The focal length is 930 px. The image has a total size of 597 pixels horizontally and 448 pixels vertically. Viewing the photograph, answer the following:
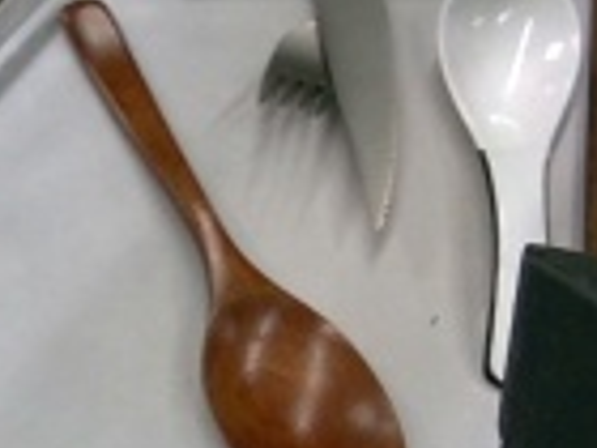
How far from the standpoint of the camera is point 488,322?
10.30 inches

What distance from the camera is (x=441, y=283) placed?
0.266 m

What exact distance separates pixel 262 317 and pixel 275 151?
2.61 inches

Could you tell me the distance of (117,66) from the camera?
281mm

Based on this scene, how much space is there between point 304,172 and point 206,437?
0.087 m

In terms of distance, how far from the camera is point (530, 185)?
10.77 inches

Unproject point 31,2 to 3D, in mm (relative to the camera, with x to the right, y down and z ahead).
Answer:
(-88, -74, 298)

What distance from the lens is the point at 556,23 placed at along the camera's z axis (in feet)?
0.992

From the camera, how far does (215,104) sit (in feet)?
0.941

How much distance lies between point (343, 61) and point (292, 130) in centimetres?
2.7

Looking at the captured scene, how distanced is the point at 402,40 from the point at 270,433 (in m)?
0.150

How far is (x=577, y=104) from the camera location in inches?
12.15

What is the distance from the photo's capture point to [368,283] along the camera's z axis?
0.262 metres

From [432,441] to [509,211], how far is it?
0.067m

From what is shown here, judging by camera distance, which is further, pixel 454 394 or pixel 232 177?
pixel 232 177

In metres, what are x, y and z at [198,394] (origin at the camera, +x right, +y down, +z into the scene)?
(-0.026, 0.044, 0.236)

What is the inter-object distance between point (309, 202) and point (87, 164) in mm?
65

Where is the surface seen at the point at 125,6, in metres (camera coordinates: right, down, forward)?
(-0.057, -0.072, 0.303)

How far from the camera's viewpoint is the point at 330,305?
25.6 centimetres
